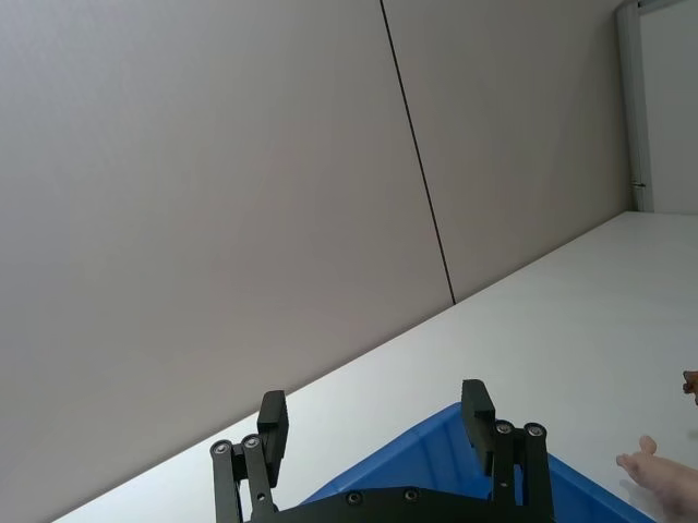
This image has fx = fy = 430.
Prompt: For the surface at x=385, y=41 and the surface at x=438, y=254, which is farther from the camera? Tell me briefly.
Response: The surface at x=438, y=254 is farther.

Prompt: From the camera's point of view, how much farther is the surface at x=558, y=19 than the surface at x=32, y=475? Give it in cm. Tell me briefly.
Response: Around 21.0 centimetres, I think.

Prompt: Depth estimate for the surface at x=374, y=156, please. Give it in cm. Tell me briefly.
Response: About 56.5 centimetres.

